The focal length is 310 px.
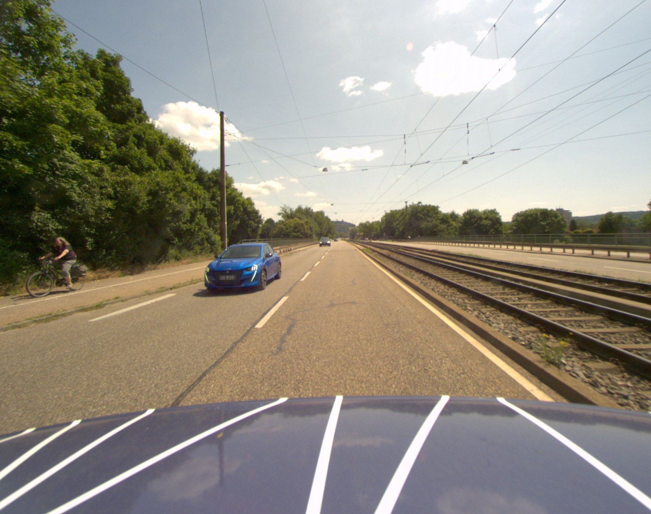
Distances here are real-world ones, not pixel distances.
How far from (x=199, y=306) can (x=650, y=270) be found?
18.5m

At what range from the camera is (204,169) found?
25.6m

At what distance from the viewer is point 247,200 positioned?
107ft

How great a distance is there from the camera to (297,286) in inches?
431

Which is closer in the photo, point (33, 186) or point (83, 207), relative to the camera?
point (33, 186)

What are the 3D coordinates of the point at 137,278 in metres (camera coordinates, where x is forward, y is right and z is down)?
(14.01, -8.05, 0.89)

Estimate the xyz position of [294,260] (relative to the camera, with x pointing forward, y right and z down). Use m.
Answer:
(23.80, -2.24, 0.18)

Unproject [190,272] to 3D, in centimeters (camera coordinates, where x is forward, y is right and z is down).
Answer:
(1592, -664, 74)

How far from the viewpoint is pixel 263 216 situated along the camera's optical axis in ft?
133

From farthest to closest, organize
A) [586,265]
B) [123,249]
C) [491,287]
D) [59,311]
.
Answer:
1. [586,265]
2. [123,249]
3. [491,287]
4. [59,311]

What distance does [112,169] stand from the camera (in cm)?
1435

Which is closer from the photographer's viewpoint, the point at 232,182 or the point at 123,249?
the point at 123,249

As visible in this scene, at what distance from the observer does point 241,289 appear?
9145 millimetres

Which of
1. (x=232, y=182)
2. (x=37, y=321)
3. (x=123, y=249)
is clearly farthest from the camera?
(x=232, y=182)

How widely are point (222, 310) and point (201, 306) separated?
110cm

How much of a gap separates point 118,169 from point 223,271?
8.88 meters

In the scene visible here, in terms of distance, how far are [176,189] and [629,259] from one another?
82.4 feet

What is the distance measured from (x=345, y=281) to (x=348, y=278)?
1017mm

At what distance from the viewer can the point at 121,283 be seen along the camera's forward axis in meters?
12.6

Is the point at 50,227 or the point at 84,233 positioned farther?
the point at 84,233

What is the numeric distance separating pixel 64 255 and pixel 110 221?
15.1 feet

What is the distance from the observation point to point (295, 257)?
89.0 feet

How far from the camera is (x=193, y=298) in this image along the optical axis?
9.58 metres
